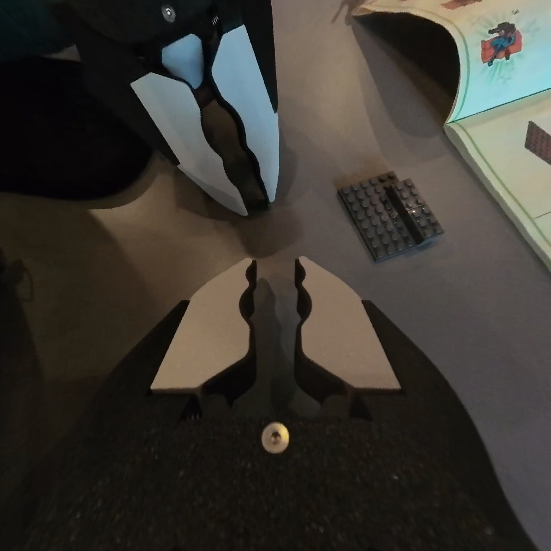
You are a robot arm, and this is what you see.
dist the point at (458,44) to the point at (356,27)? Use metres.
0.125 metres
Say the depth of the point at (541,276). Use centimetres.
The camera is 16.2 centimetres from the point at (541,276).
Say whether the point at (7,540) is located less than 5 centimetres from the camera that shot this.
No
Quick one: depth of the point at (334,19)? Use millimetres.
243 millimetres from the camera.
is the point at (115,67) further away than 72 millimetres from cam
Yes
